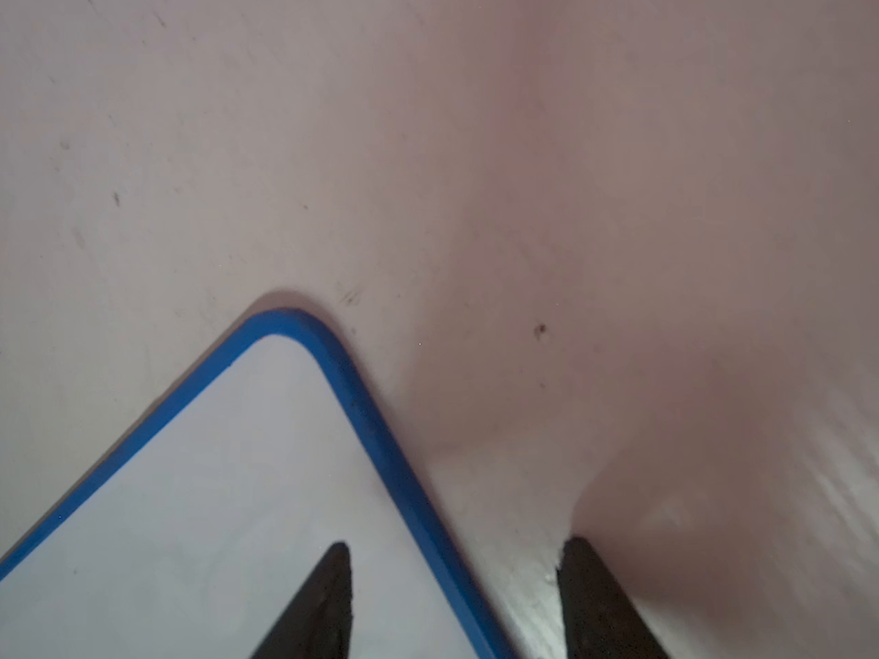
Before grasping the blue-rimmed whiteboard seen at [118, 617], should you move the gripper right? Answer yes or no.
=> no
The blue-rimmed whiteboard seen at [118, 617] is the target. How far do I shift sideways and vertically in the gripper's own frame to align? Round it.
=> In the tool frame, pointing the fingers straight at the blue-rimmed whiteboard seen at [118, 617] calls for a shift of 0.14 m left and 0.10 m down.
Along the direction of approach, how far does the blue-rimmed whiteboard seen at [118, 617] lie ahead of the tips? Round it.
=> The approach depth from the fingertips to the blue-rimmed whiteboard seen at [118, 617] is about 0.05 m.
